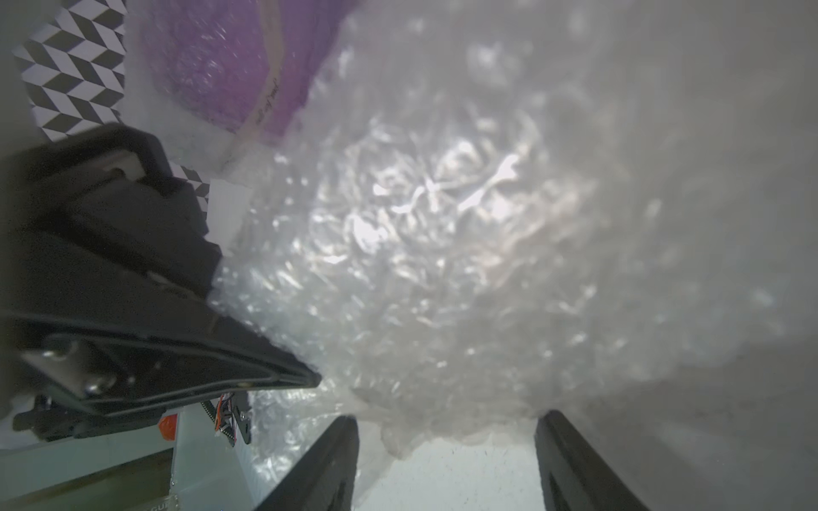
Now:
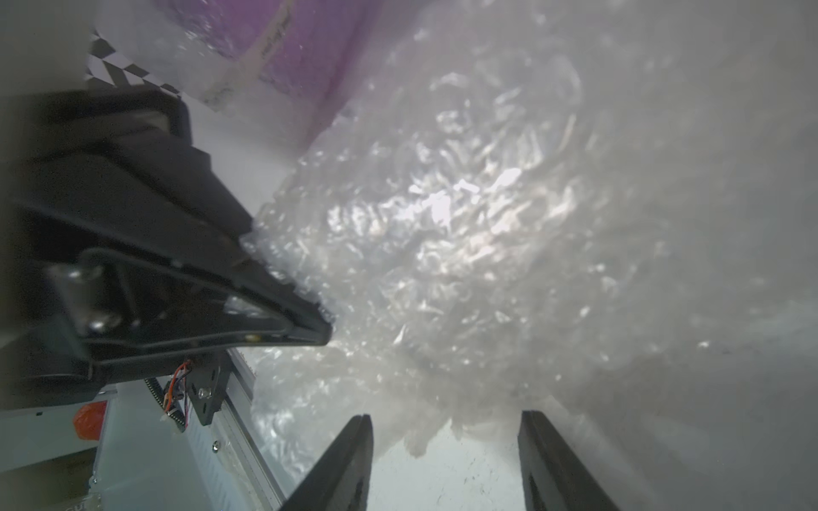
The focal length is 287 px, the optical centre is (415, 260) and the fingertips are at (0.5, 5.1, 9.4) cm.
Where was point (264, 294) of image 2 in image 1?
[239, 352]
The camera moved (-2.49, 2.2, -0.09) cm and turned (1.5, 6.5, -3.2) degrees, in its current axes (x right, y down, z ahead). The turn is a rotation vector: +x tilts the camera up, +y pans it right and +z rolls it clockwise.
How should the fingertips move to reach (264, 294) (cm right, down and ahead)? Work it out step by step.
In image 1: (239, 352)
Lens distortion: small
Corrected for the turn = (239, 352) rotated by (-1.5, -6.5, 3.2) degrees = (183, 357)
Disparity in x = 183 − 264 = -81 px
Pixels from centre = 183 − 415 = -232 px
Depth = (focal length × move right − pixels from centre × move ahead) / disparity = (287 × (-2.49) − (-232) × (-0.09)) / (-81) = (-714.63 − 20.88) / (-81) = -735.51 / (-81) = 9.1 cm
Right of the camera = (x − centre x) × depth / focal length = (264 − 415) × 9.1 / 287 = -4.8 cm
Down from the camera = (y − centre y) × depth / focal length = (294 − 260) × 9.1 / 287 = 1.1 cm
From the fingertips = (right, down, depth) − fingertips = (-4.8, 1.1, 9.1) − (0.5, 5.1, 9.4) = (-5.3, -4.0, -0.3) cm
Between the fingers? no
